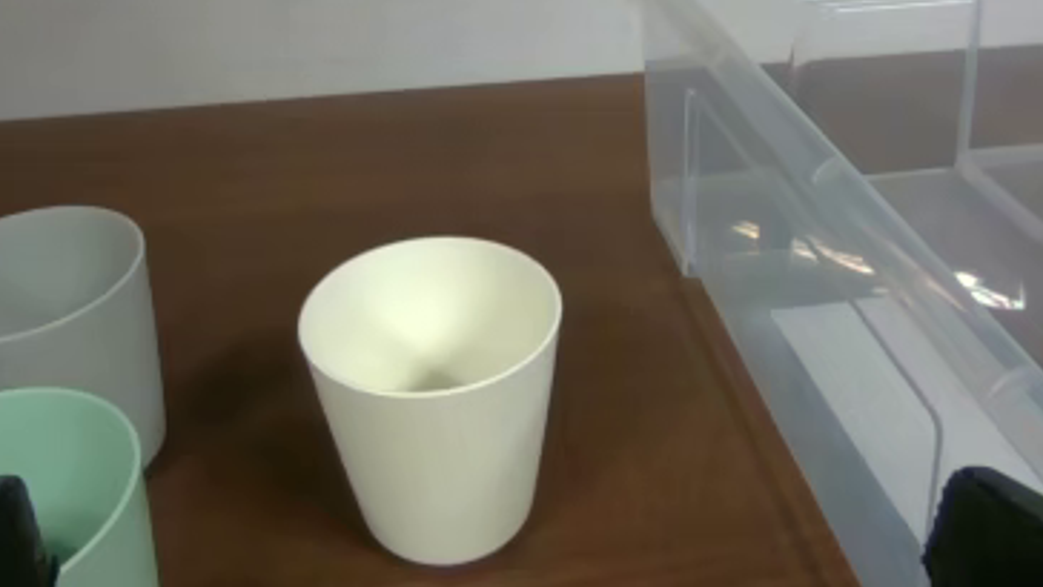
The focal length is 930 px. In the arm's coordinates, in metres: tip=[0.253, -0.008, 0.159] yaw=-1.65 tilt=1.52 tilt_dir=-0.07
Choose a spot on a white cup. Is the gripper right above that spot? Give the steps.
White cup: at (428, 319)
Where the gripper would land: below the image
Error right in the image ≈ -0.028 m
Error up in the image ≈ 0.187 m
Image right, in the arm's axes = (cos(yaw), sin(yaw)) = (cos(-1.65), sin(-1.65)) = (-0.079, -0.997)
Image up, in the arm's axes = (-sin(yaw), cos(yaw)) = (0.997, -0.079)
Move = error right × image right + error up × image up = -0.028 × (-0.079, -0.997) + 0.187 × (0.997, -0.079) = (0.189, 0.013) m
Goal = tip + move = (0.253, -0.008) + (0.189, 0.013) = (0.442, 0.005) m
Distance to move = √(0.189² + 0.013²) = 0.189 m
Lined up (within 0.02 m)? 0.189 ≥ 0.02, so no
